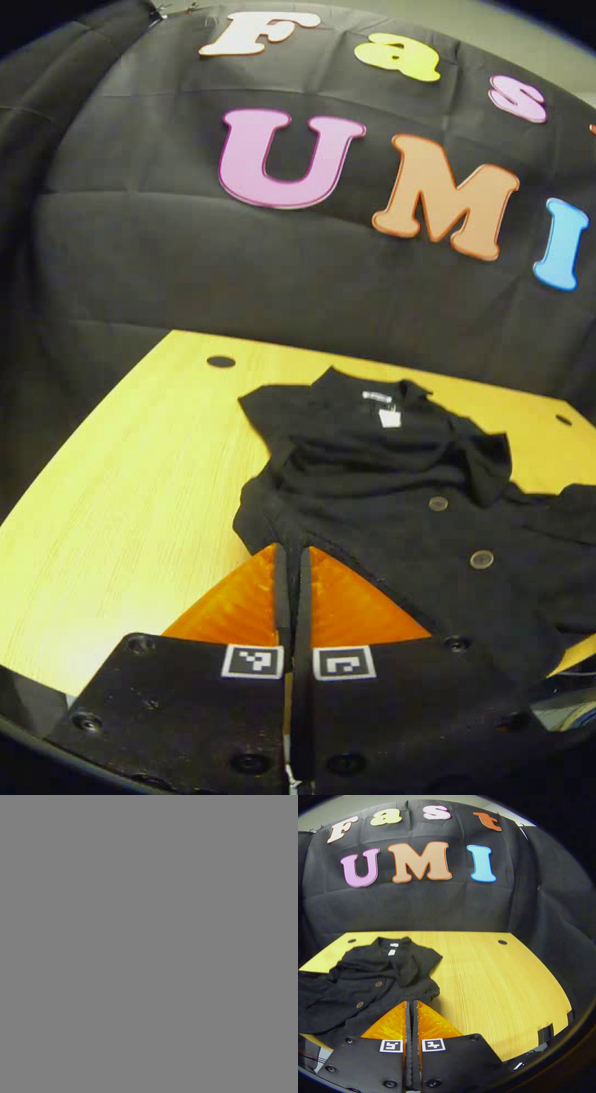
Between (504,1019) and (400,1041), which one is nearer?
(400,1041)

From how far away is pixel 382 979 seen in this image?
0.326 meters

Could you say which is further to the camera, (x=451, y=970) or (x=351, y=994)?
(x=451, y=970)

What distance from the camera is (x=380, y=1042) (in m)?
0.054

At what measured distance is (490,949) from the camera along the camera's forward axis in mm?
635

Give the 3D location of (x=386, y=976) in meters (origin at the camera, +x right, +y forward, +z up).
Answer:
(-0.159, 0.334, -0.101)

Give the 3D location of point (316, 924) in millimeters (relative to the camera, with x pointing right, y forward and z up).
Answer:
(-991, 699, 218)

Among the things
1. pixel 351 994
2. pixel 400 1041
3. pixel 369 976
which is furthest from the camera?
pixel 369 976

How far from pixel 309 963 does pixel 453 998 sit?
2.054 feet

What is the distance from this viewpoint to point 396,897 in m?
0.744

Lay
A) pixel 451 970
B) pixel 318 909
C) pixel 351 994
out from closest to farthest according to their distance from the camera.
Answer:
1. pixel 351 994
2. pixel 451 970
3. pixel 318 909

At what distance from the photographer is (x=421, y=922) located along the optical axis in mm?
838

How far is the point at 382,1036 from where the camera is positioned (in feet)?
0.212

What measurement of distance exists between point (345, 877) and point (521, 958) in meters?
1.114

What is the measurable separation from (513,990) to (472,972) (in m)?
0.158

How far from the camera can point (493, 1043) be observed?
19.5 cm

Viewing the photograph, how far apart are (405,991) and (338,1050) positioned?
0.285 m

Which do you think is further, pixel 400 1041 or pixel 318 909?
pixel 318 909

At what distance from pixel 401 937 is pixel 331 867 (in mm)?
766

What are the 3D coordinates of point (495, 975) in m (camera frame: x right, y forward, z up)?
(0.170, 0.436, -0.114)

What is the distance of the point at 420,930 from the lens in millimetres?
859

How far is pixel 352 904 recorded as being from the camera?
2.314ft

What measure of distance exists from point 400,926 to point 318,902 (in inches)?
26.99
